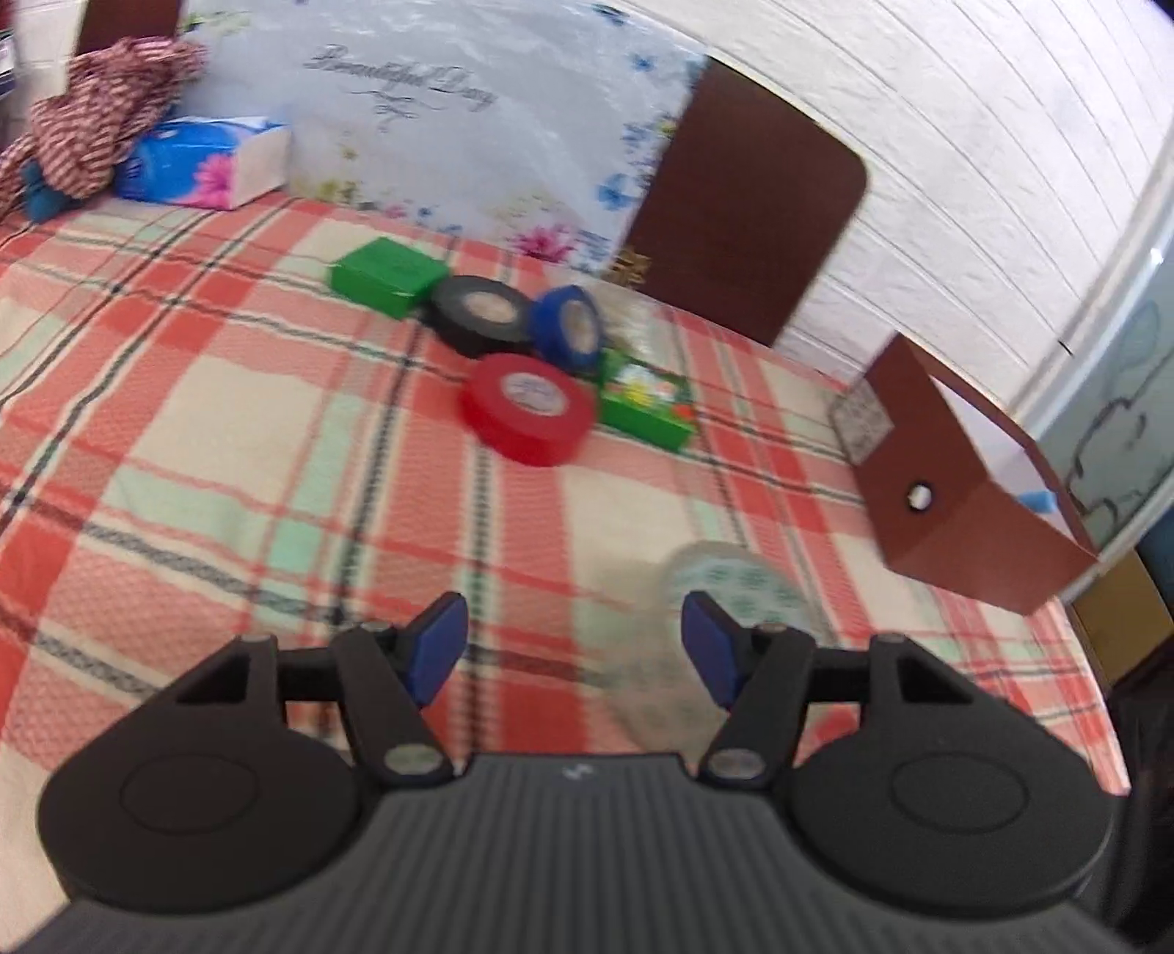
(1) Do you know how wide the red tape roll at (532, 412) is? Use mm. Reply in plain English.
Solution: 68 millimeters, roughly.
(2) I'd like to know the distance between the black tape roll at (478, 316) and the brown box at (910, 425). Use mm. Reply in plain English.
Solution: I'd say 331 millimeters.
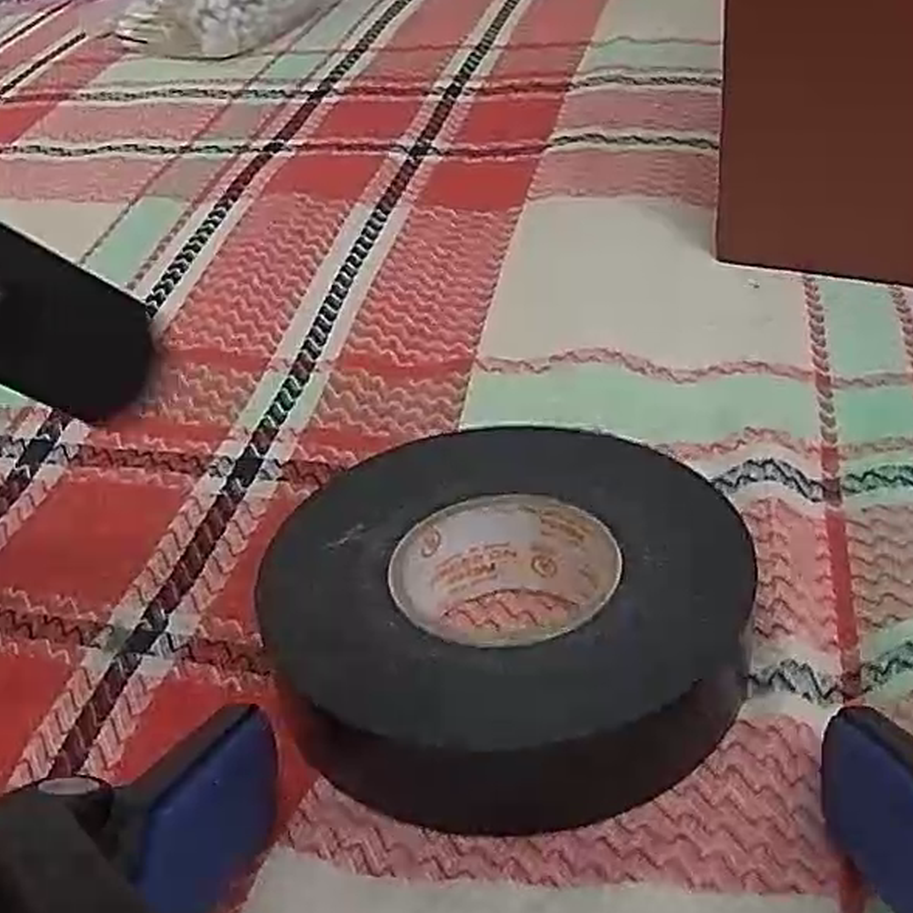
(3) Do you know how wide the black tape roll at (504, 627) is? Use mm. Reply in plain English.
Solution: 67 millimeters, roughly.
